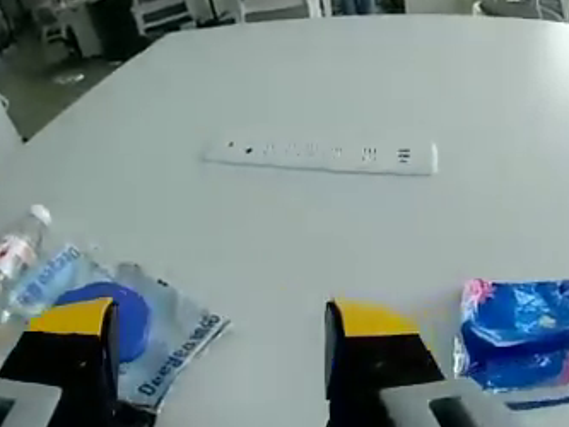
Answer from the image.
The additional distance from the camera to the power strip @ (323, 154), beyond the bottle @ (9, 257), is 131 mm.
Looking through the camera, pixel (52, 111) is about 2686 mm away.
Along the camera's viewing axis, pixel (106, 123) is 592 mm out.
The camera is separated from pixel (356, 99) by 514 mm.
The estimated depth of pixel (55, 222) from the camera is 409 mm.
